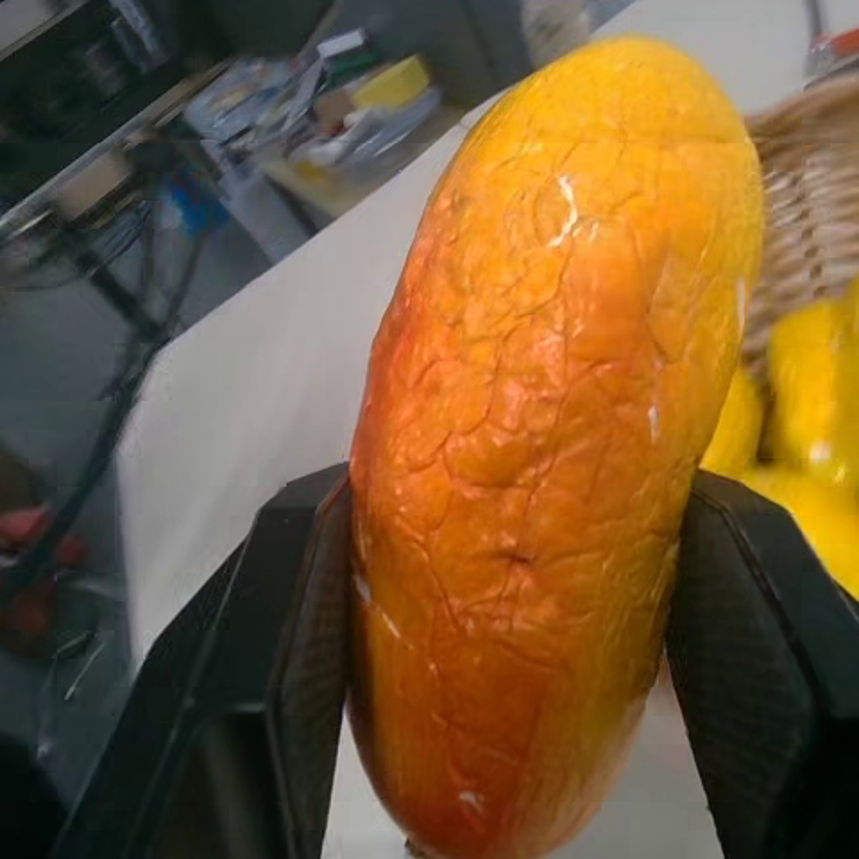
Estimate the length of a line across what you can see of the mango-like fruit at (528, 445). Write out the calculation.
Physical size ≈ 3.6 cm
Endpoints: (363, 403), (689, 487)
Size in the image = √((689 - 363)² + (487 - 403)²) = 337 px
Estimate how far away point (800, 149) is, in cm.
22.3
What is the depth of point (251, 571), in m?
0.066
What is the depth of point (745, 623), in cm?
6.5
